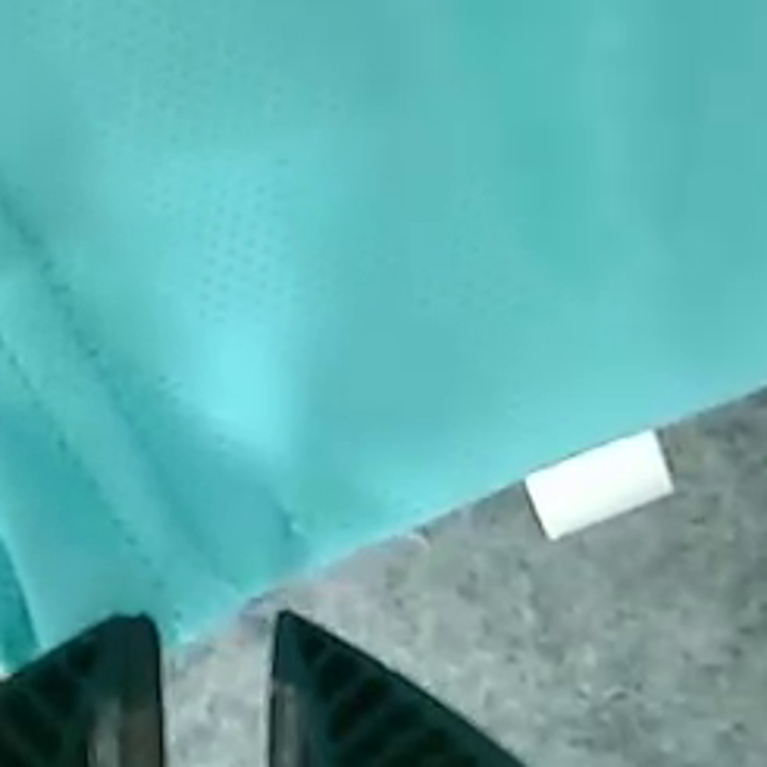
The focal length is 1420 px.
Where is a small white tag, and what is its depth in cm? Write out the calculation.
Position in the image: (602, 486)
Endpoints: (533, 511), (664, 460)
Apparent size = sqrt((664 - 533)^2 + (511 - 460)^2) = 141 px
Real size ≈ 1.4 cm
Depth = focal length * real size / apparent size = 1420 * 1.4 / 141 = 14.1 cm
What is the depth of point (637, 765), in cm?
16.7
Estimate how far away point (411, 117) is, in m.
0.131
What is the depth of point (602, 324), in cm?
13.8
